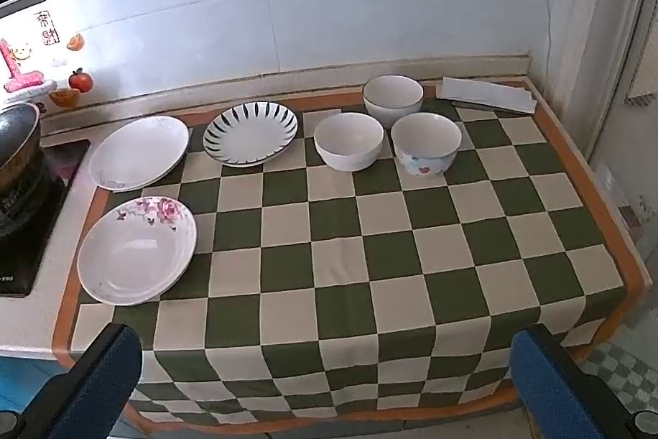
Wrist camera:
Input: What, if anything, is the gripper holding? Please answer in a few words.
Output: Nothing; the gripper is empty.
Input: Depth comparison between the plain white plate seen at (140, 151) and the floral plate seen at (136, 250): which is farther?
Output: The plain white plate.
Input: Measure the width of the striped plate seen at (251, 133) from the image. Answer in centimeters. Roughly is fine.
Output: Approximately 18 cm.
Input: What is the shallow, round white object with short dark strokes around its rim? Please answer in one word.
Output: Plate
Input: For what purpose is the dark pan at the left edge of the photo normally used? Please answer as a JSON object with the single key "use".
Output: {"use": "cooking food"}
